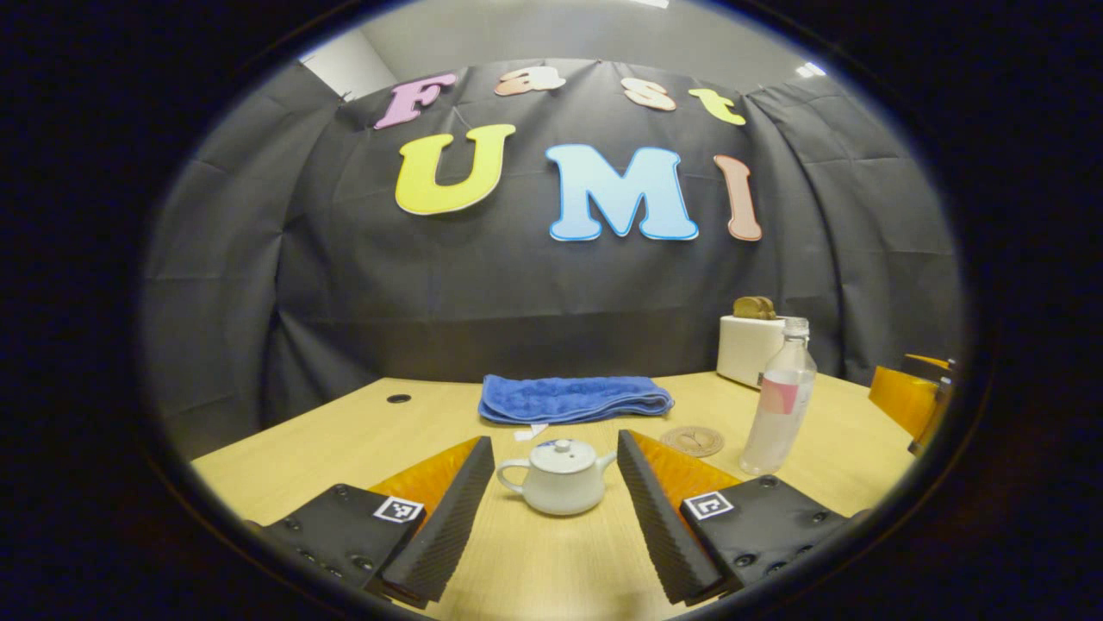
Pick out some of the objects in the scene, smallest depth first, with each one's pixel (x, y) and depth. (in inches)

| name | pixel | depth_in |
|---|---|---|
| white teapot | [565, 476] | 8.1 |
| round wooden coaster | [694, 441] | 12.6 |
| blue towel | [549, 400] | 19.7 |
| white toaster | [745, 345] | 19.8 |
| blue letter M | [651, 176] | 24.4 |
| yellow letter U | [417, 191] | 24.6 |

